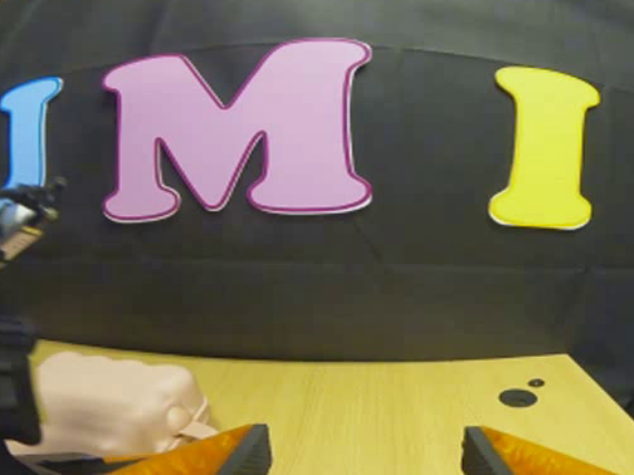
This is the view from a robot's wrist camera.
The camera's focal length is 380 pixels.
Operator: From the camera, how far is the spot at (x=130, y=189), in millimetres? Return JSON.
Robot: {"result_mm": 470}
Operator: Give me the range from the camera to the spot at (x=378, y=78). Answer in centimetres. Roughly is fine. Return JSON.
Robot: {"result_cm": 41}
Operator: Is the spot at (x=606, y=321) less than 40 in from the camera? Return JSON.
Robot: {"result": true}
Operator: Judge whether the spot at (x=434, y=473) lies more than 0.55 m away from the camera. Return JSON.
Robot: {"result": false}
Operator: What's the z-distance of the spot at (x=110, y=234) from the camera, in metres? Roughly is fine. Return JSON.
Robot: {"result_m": 0.50}
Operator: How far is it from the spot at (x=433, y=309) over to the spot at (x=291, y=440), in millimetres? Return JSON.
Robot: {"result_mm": 280}
